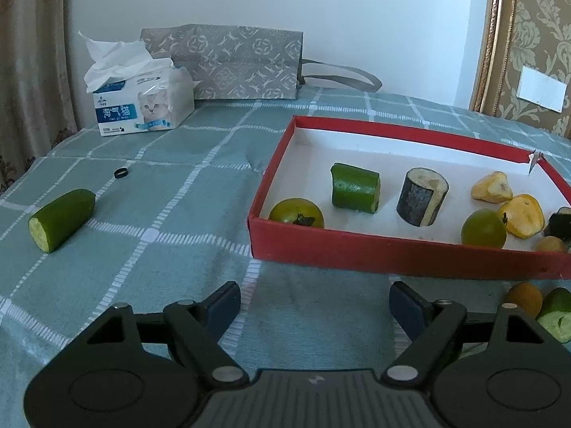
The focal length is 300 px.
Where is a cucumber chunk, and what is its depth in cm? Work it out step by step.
Pixel: (354, 192)
Edges: (332, 184), (380, 193)
Apparent span = √((380 − 332)² + (193 − 184)²) = 49 px
Physical span ≈ 3.6 cm
Distance from the camera = focal length × physical span ÷ apparent span = 300 × 3.6 ÷ 49 = 22.0 cm
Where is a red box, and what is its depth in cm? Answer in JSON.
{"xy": [398, 258], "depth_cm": 17.5}
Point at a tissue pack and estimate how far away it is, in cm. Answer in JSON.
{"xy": [139, 102], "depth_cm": 32.9}
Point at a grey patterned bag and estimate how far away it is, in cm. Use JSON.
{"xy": [235, 63], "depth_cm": 43.5}
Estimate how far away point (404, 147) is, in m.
0.325
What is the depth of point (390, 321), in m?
0.161
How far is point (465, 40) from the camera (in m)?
0.624
